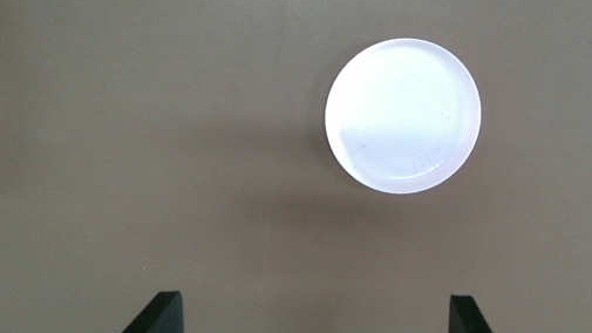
> Required end-effector translation to the small white round plate at pixel (402, 103)?
7.8 centimetres to the right, 5.9 centimetres up and 39.2 centimetres forward to reach the small white round plate at pixel (402, 103).
